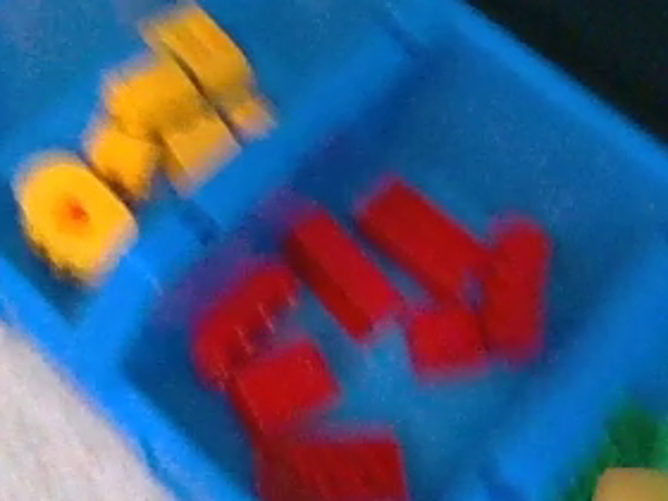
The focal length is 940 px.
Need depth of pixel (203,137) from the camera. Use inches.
18.6

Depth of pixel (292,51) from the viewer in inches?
20.6

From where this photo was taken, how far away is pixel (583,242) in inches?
18.4

